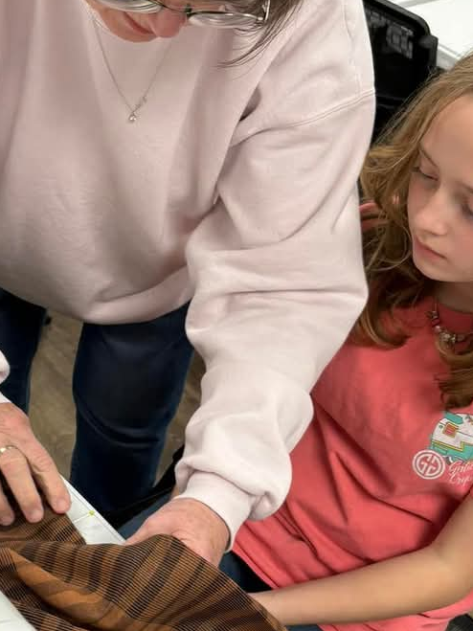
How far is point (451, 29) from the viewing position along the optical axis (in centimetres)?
212

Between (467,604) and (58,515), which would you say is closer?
(58,515)

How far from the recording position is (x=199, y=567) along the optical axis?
0.80 meters

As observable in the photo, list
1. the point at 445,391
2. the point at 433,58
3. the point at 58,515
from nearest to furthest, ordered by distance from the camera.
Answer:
the point at 58,515 → the point at 445,391 → the point at 433,58

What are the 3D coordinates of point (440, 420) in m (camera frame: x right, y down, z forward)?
(0.23, 0.12, 1.17)

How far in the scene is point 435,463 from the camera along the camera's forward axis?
46.6 inches

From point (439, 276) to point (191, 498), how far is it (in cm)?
40

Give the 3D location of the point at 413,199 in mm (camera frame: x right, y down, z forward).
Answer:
(194, -127, 1140)

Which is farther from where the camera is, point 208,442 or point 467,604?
point 467,604

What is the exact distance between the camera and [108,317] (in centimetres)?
123

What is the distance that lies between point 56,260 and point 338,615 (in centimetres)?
52

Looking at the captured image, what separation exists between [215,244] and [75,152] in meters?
0.17

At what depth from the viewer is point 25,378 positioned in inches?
58.9

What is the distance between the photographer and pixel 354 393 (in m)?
1.22

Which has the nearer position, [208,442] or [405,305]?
[208,442]

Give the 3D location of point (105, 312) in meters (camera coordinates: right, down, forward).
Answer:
(-0.16, 0.00, 1.22)

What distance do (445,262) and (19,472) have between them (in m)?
0.52

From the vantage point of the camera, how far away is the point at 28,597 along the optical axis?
77cm

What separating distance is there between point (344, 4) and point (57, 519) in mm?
535

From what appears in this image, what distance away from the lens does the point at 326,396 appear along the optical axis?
1.26 metres

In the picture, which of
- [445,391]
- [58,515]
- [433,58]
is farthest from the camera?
[433,58]

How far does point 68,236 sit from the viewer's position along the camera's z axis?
3.60 ft

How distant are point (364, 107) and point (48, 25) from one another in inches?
12.2
